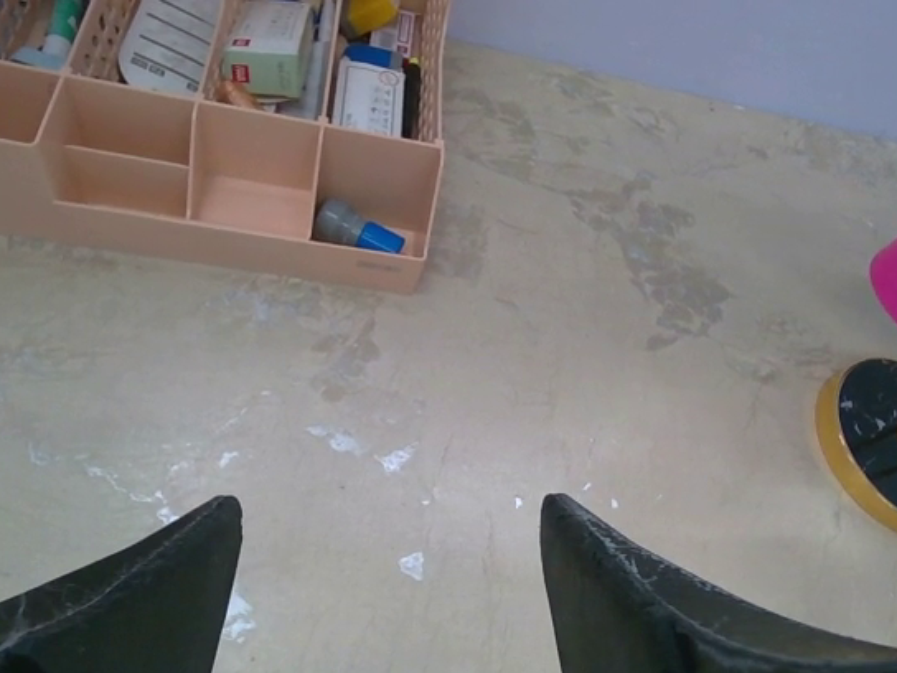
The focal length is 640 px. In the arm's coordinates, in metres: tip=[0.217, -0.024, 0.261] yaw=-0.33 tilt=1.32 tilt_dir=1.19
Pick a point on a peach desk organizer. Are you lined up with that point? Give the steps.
Peach desk organizer: at (71, 155)
Where the gripper would land if lowered straight down: (316, 646)
Offset right in the picture ≈ -0.180 m
Offset up in the picture ≈ 0.281 m
Picture right, in the arm's axes = (cos(yaw), sin(yaw)) = (cos(-0.33), sin(-0.33)) = (0.946, -0.324)
Picture up, in the arm's axes = (-sin(yaw), cos(yaw)) = (0.324, 0.946)
Move = offset right × picture right + offset up × picture up = -0.180 × (0.946, -0.324) + 0.281 × (0.324, 0.946) = (-0.079, 0.324) m
Target = tip + move = (0.217, -0.024) + (-0.079, 0.324) = (0.138, 0.300) m
Length of the move = √((-0.079)² + 0.324²) = 0.333 m
Lined up (within 0.02 m)? 0.333 ≥ 0.02, so no
